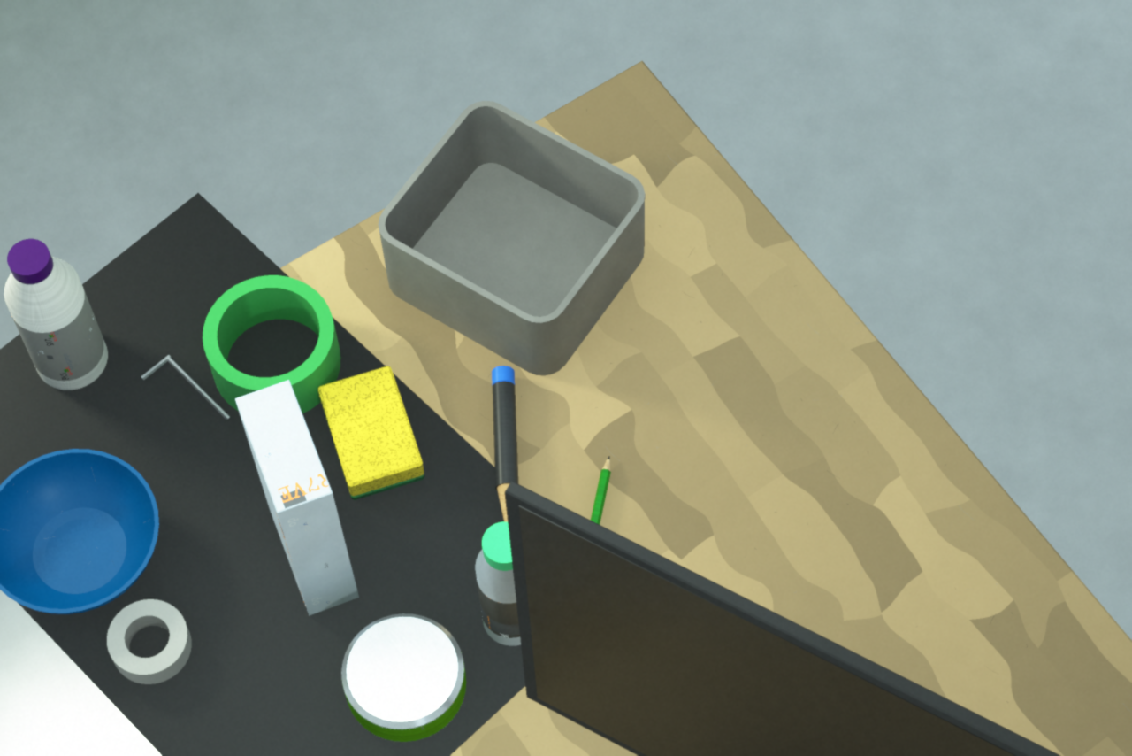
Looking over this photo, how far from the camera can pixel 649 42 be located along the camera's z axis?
8.962 feet

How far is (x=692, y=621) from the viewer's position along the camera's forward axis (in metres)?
1.345

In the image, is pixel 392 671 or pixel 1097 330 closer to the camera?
pixel 392 671

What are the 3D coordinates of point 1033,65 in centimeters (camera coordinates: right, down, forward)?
(52.1, -34.8, 270.5)

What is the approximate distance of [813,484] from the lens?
1776mm

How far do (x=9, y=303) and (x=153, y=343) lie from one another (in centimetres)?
13.9

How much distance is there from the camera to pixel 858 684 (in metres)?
1.295

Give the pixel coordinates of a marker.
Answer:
[504,431]

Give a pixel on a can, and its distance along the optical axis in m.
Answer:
(404, 677), 1.676 m

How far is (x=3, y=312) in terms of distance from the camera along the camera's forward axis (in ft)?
8.490

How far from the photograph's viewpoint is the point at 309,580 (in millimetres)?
1685

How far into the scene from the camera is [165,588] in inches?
68.87

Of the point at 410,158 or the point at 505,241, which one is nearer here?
the point at 505,241

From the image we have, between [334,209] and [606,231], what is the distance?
81.5 centimetres

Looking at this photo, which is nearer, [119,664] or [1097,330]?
[119,664]

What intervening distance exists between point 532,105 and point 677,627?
1.407 metres

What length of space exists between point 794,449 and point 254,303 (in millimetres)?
418

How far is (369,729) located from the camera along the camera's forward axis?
66.38 inches

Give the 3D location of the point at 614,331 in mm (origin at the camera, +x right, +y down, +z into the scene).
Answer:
(37, -35, 1839)
